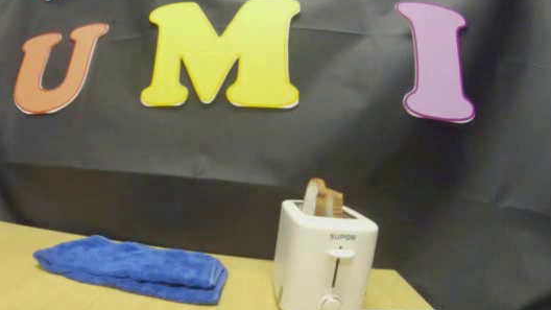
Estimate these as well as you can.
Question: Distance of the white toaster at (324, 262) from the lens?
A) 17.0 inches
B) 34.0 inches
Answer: A)

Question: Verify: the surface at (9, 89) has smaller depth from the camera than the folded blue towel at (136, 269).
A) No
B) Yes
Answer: A)

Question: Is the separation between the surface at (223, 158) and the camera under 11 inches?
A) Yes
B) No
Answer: B)

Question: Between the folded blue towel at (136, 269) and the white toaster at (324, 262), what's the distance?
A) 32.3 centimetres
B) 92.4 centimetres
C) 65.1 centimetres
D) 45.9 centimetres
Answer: A)

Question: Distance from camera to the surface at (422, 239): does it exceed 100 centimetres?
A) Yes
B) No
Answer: B)

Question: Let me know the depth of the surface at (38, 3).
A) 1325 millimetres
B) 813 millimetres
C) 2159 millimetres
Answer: B)

